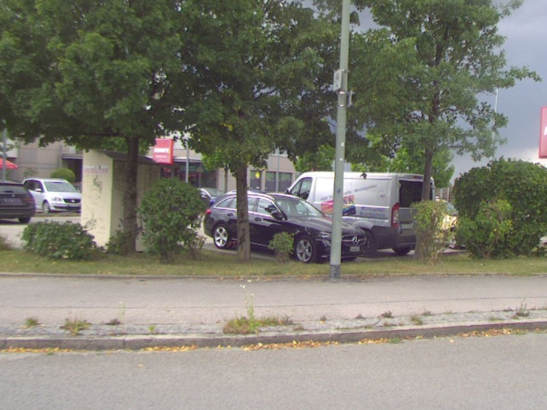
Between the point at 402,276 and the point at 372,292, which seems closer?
the point at 372,292

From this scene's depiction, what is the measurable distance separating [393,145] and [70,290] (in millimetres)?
7595

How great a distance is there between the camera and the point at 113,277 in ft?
27.2

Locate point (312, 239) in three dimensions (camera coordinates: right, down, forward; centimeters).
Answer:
(89, 75, 1267)

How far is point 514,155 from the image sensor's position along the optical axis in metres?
13.3

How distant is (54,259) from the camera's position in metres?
9.30

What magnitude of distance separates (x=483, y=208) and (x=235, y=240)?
16.9 ft

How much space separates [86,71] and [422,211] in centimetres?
609

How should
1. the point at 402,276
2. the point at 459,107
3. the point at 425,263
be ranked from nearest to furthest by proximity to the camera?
the point at 402,276, the point at 425,263, the point at 459,107

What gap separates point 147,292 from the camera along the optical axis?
23.8 feet

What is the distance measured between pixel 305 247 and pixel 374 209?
8.32ft

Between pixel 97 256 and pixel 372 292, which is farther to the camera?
pixel 97 256

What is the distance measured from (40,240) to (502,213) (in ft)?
27.8

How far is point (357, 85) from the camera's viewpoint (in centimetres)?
1068

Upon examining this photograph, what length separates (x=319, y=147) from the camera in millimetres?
11952

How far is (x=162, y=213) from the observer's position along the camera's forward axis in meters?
9.40

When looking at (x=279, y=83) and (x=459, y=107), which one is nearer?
(x=279, y=83)

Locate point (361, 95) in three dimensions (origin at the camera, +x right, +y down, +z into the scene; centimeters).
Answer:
(166, -198, 1053)

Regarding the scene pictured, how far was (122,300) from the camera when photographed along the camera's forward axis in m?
6.83

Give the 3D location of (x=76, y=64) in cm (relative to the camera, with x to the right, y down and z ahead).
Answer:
(-271, -187, 814)

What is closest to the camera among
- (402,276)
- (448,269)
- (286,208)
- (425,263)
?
(402,276)

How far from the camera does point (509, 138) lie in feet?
41.2

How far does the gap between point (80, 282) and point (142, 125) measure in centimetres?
392
